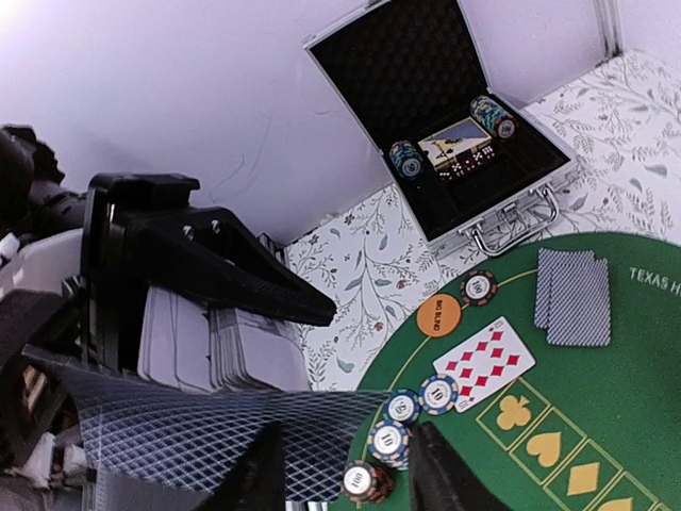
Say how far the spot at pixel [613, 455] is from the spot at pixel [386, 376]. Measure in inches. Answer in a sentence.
The spot at pixel [613, 455] and the spot at pixel [386, 376] sit about 9.4 inches from each other.

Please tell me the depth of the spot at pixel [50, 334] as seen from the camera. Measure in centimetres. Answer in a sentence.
Seen from the camera, the spot at pixel [50, 334] lies at a depth of 7.8 centimetres.

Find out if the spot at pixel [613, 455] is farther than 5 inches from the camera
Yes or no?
yes

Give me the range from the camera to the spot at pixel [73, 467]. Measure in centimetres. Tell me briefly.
The depth of the spot at pixel [73, 467] is 56.6 centimetres.

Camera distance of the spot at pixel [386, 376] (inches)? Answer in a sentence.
From the viewpoint of this photo, the spot at pixel [386, 376] is 14.4 inches away.

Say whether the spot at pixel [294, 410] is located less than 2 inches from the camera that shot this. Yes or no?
no

